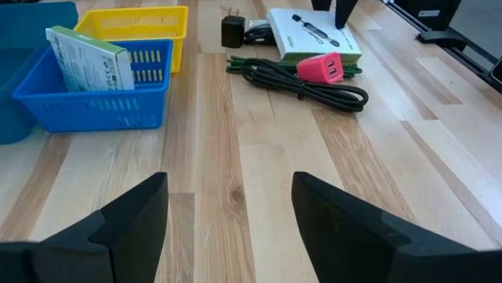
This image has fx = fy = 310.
Input: Which side of the frame should the pale green strip at <91, 60> be slid toward to align with the gripper?
Output: right
Input: Is the black adapter at <233, 31> found to the left or right of the pale green strip at <91, 60> in this wrist-cam image?
Output: right
Input: With the pale green strip at <91, 60> as the destination, does the black adapter at <233, 31> travel closer to the camera or farther from the camera?
Output: closer
Input: Retreating from the black adapter at <233, 31>: gripper down or up in the image?
Output: down
Input: Gripper should avoid the pale green strip at <91, 60>. Up or down in the image?
Output: down
